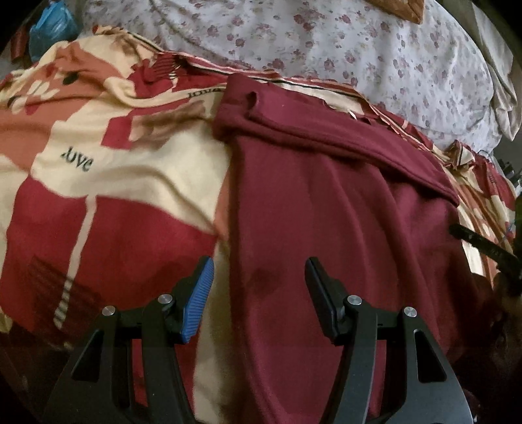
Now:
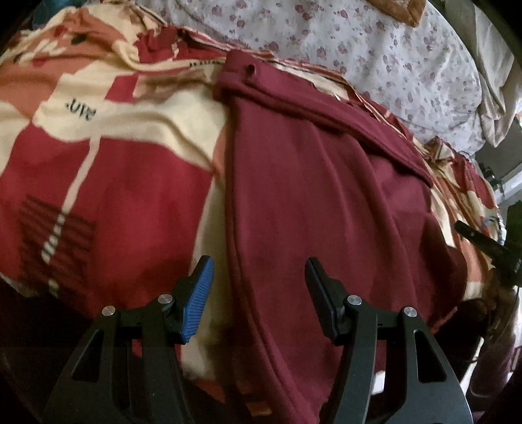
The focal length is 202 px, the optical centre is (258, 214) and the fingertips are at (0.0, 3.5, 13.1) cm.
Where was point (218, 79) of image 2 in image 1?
[217, 114]
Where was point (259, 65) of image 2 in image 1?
[262, 91]
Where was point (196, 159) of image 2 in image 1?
[196, 221]
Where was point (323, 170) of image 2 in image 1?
[341, 215]
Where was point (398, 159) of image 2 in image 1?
[422, 183]
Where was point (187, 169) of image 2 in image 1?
[187, 233]
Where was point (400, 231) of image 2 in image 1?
[423, 266]
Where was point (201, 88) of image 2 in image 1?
[200, 126]
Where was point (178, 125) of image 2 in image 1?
[175, 181]
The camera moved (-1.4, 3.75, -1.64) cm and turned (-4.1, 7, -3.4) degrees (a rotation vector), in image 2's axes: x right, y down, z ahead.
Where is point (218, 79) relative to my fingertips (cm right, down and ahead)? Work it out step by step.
Match in image 1: (217, 114)
Lens distortion: too large to triangulate
Estimated depth ≈ 20.1 cm
Right of the camera ≈ -4.9 cm
Down from the camera ≈ -16.3 cm
Offset = (right, down, depth) − fingertips = (-4.9, -16.3, 20.1) − (0.0, 3.5, 13.1) = (-4.9, -19.8, 7.0) cm
Would closing now pinch that exact spot? no
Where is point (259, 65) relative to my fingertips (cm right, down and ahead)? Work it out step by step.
Match in image 1: (262, 91)
Lens distortion: large, but it has little effect on this depth
Without the rotation = (262, 91) rotated by (4.1, -7, 3.4) degrees = (245, 70)
Shift in x = 245 − 259 = -14 px
Pixels from centre = 245 − 258 = -13 px
Depth = (focal length × move right − pixels from centre × move ahead) / shift = (202 × (-1.4) − (-13) × (-1.64)) / (-14) = (-282.8 − 21.32) / (-14) = -304.12 / (-14) = 21.7 cm
Right of the camera ≈ 0.1 cm
Down from the camera ≈ -20.0 cm
Offset = (right, down, depth) − fingertips = (0.1, -20.0, 21.7) − (0.0, 3.5, 13.1) = (0.1, -23.5, 8.6) cm
Would closing now pinch that exact spot? no
